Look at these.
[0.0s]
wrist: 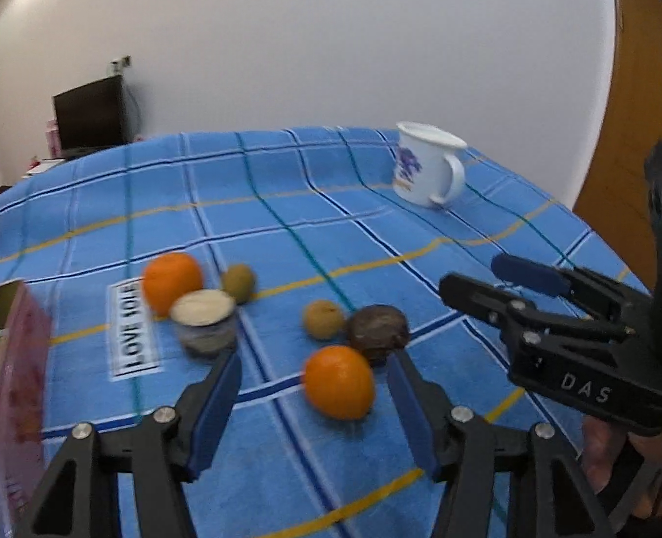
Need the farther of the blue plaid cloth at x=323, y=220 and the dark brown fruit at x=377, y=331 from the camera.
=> the blue plaid cloth
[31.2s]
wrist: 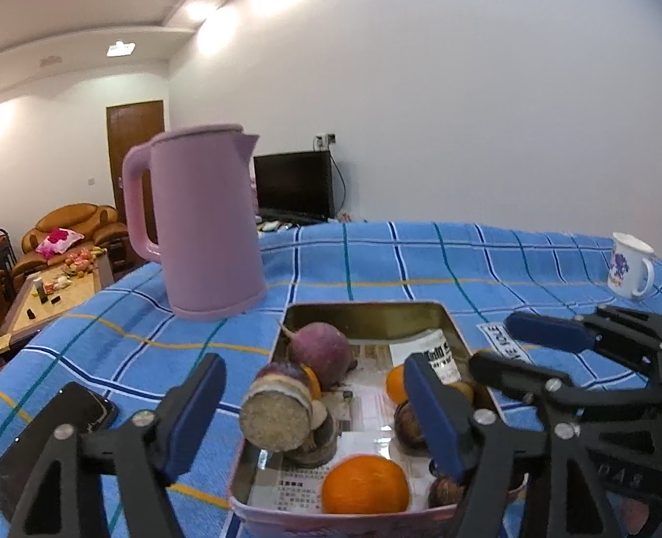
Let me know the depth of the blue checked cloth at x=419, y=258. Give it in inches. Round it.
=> 17 inches
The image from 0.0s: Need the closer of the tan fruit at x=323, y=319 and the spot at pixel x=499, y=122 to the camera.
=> the tan fruit at x=323, y=319
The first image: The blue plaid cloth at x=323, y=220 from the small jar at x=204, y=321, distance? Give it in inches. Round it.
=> 8 inches
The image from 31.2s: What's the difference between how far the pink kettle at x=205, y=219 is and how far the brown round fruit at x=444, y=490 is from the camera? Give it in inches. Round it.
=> 7 inches
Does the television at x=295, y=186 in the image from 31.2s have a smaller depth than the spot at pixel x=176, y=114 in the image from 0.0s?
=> no
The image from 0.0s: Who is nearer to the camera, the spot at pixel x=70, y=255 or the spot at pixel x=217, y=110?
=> the spot at pixel x=70, y=255
